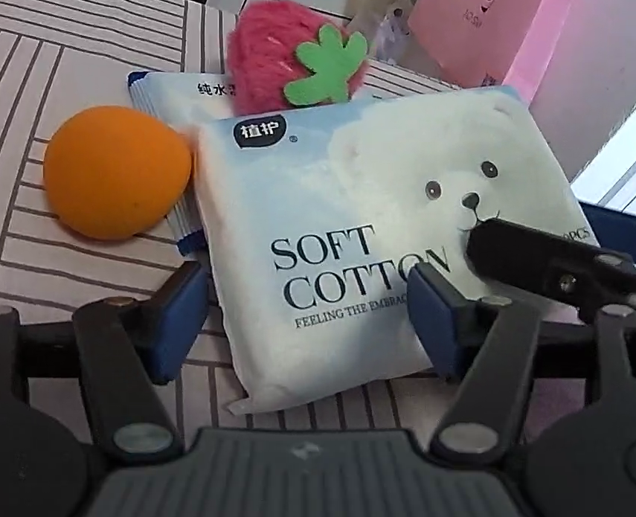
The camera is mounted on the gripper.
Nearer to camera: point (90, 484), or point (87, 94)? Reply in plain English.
Checking point (90, 484) against point (87, 94), the one with less depth is point (90, 484).

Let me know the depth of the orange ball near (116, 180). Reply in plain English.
The orange ball near (116, 180) lies at roughly 14.4 cm from the camera.

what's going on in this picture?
a dark gripper is at a soft cotton pack with a white bear on it, with an orange ball and a fuzzy strawberry toy nearby on a striped cloth.

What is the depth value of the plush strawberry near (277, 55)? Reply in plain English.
The plush strawberry near (277, 55) lies at roughly 19.9 cm from the camera.

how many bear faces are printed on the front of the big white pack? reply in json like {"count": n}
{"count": 1}

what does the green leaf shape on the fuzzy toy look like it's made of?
felt or a similar fabric

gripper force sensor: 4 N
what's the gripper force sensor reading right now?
4 N

